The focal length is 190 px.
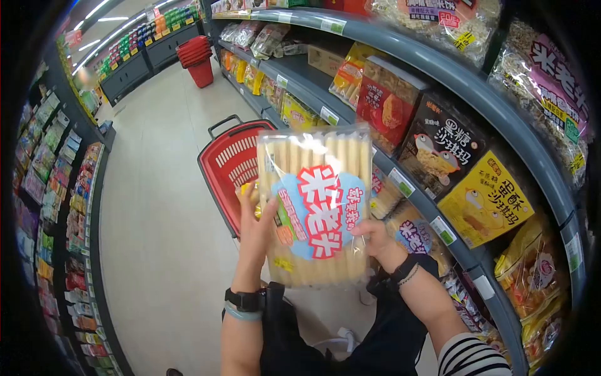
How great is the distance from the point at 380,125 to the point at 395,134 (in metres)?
0.047

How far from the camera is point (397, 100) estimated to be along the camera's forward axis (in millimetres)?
344

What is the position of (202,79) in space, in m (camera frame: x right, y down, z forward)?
(-0.896, -0.934, 1.284)

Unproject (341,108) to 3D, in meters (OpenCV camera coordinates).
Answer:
(0.103, -0.243, 0.551)

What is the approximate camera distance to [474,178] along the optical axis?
0.254m

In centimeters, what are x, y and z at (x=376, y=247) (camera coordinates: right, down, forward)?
(12.5, 10.8, 32.0)

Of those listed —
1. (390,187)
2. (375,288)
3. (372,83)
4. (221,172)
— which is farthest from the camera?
(221,172)

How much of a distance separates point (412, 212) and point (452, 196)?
0.796ft

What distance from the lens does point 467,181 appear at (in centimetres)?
27.5

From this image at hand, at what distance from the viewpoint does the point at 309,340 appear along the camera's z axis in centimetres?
63.2

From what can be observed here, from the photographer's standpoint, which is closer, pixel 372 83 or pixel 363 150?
pixel 363 150

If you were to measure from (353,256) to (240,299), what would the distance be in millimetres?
207

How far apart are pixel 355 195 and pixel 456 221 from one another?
272 mm

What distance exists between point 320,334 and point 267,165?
728mm

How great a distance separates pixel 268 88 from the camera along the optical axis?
968 mm

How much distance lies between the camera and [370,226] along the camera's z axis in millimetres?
300

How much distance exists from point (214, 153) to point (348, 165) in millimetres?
580

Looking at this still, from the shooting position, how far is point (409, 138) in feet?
1.218

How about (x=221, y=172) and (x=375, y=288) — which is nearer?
(x=375, y=288)

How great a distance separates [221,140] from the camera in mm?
682

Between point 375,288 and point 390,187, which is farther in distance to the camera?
point 390,187

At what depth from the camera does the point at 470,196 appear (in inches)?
10.82

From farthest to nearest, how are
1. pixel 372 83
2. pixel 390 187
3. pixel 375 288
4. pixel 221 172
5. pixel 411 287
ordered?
pixel 221 172 > pixel 390 187 > pixel 372 83 > pixel 375 288 > pixel 411 287
